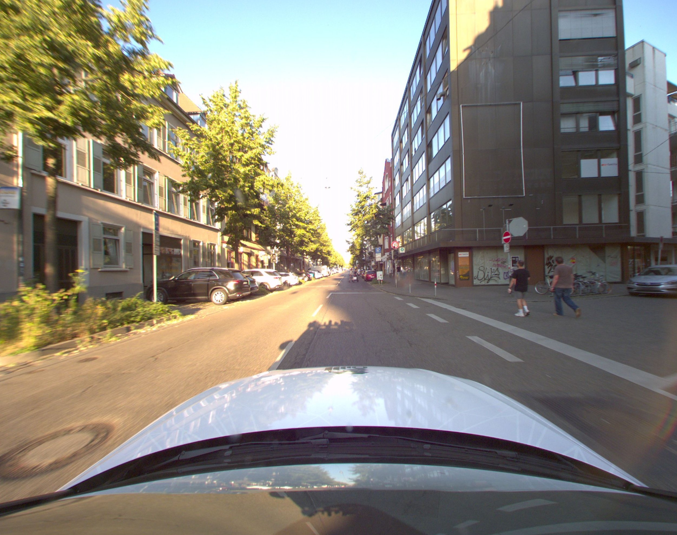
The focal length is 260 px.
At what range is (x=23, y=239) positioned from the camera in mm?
10153

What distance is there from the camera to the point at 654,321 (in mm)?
6729

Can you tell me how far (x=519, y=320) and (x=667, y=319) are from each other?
3.70m

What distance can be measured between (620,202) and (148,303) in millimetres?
27203

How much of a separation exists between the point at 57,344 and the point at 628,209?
31789mm

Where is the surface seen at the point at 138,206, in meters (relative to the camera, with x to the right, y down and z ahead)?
(-11.93, -3.58, 15.89)

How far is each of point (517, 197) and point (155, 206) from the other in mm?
24086

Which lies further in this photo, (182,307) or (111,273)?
(111,273)

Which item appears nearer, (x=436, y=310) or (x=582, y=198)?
(x=436, y=310)

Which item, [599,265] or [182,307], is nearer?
[182,307]

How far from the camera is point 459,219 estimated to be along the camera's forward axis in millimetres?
17745

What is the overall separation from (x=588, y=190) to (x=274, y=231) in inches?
1080

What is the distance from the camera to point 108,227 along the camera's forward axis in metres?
14.0

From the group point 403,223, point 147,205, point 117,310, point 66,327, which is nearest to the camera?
point 66,327

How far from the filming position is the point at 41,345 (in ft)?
17.3

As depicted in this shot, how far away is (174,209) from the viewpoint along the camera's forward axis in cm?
1994

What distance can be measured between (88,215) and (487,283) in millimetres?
23114

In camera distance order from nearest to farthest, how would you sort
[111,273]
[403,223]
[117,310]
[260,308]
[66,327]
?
1. [66,327]
2. [117,310]
3. [260,308]
4. [111,273]
5. [403,223]

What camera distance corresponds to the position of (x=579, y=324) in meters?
6.52

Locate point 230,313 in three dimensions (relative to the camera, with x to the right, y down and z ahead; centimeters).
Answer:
(-402, 170, 984)

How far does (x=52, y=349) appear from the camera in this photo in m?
5.27

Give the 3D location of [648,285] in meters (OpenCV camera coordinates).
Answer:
(14.01, 0.81, 11.63)

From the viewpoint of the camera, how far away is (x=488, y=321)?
7106 mm
